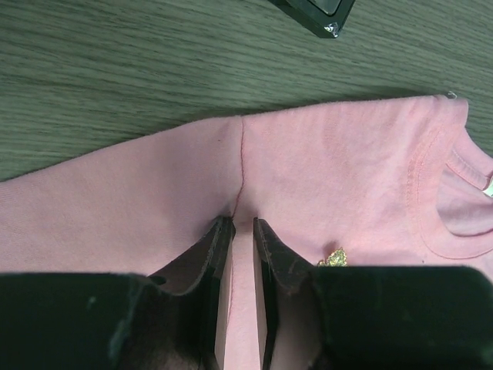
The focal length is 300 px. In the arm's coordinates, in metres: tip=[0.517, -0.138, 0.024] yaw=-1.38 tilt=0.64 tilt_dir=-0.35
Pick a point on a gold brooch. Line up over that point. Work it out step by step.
Gold brooch: at (337, 260)
Going straight down, the gripper lands at: (237, 220)
Offset right in the picture ≈ 0.063 m
Offset up in the picture ≈ -0.037 m
Picture right, in the arm's axes = (cos(yaw), sin(yaw)) = (cos(-1.38), sin(-1.38)) = (0.190, -0.982)
Picture up, in the arm's axes = (-sin(yaw), cos(yaw)) = (0.982, 0.190)
Move = offset right * picture right + offset up * picture up = 0.063 * (0.190, -0.982) + (-0.037) * (0.982, 0.190) = (-0.024, -0.069) m
New position = tip + move = (0.517, -0.138) + (-0.024, -0.069) = (0.493, -0.207) m
Length of the move = sqrt((-0.024)^2 + (-0.069)^2) = 0.073 m
Already lined up (within 0.02 m)? 0.073 >= 0.02, so no
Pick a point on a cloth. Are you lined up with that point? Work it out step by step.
Cloth: at (380, 180)
Going straight down, the gripper lands at: (237, 220)
Offset right in the picture ≈ 0.086 m
Offset up in the picture ≈ 0.013 m
Picture right, in the arm's axes = (cos(yaw), sin(yaw)) = (cos(-1.38), sin(-1.38)) = (0.190, -0.982)
Picture up, in the arm's axes = (-sin(yaw), cos(yaw)) = (0.982, 0.190)
Move = offset right * picture right + offset up * picture up = 0.086 * (0.190, -0.982) + 0.013 * (0.982, 0.190) = (0.029, -0.082) m
New position = tip + move = (0.517, -0.138) + (0.029, -0.082) = (0.546, -0.220) m
Length of the move = sqrt(0.029^2 + (-0.082)^2) = 0.087 m
Lined up (within 0.02 m)? 0.087 >= 0.02, so no
